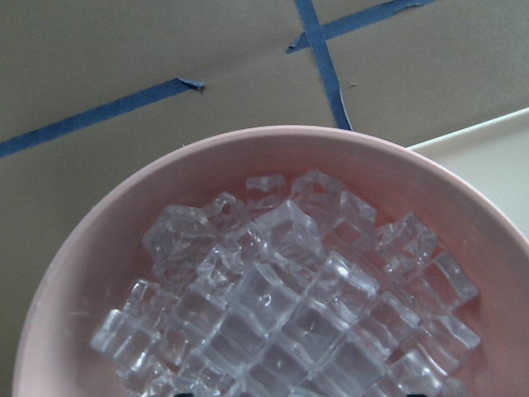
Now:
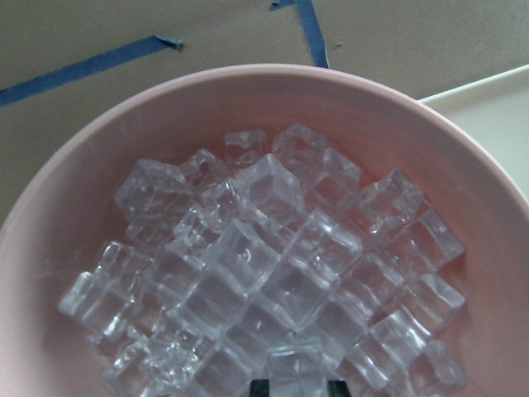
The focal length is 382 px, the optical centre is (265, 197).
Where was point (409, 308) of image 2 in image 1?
[426, 347]
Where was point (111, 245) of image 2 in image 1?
[139, 283]
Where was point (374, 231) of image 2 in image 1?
[390, 270]
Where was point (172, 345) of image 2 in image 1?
[196, 382]
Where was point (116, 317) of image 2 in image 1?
[144, 353]
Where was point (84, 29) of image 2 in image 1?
[112, 72]
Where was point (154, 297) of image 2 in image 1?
[179, 334]
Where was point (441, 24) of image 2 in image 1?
[453, 64]
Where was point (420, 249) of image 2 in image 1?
[435, 290]
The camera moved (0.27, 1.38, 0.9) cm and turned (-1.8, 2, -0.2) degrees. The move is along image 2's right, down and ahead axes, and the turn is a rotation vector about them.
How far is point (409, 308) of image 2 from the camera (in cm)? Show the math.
In image 1: (426, 347)
Lens distortion: small
Corrected for the turn = (426, 347) rotated by (1.8, -2, 0.2) degrees = (408, 332)
Disparity in y = 332 - 308 = 24 px
Pixels from centre = 332 - 197 = 135 px
Depth = (focal length · move down - pixels from centre · move ahead) / disparity = (382 · 1.38 - 135 · 0.9) / 24 = (527.16 - 121.5) / 24 = 405.66 / 24 = 16.9 cm
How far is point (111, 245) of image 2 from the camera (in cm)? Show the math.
In image 1: (139, 283)
Lens distortion: small
Corrected for the turn = (139, 283) rotated by (1.8, -2, 0.2) degrees = (125, 271)
Disparity in y = 271 - 245 = 26 px
Pixels from centre = 271 - 197 = 74 px
Depth = (focal length · move down - pixels from centre · move ahead) / disparity = (382 · 1.38 - 74 · 0.9) / 26 = (527.16 - 66.6) / 26 = 460.56 / 26 = 17.7 cm
